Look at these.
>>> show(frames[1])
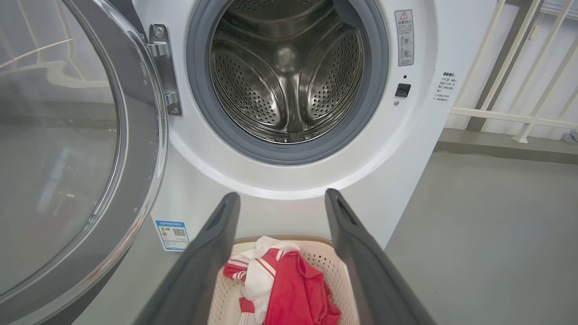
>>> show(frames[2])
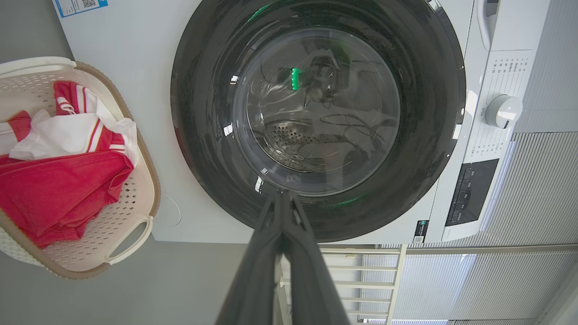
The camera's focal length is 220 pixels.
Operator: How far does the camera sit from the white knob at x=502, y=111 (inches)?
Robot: 12.3 inches
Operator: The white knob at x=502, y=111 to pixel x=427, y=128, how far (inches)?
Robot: 4.5 inches
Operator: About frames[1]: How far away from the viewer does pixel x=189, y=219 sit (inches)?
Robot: 19.3 inches
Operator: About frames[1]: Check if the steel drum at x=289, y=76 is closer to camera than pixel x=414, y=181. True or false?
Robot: false
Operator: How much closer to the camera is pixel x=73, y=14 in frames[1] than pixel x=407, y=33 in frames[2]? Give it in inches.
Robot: 4.2 inches
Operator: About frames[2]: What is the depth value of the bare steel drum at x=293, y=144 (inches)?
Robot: 16.4 inches
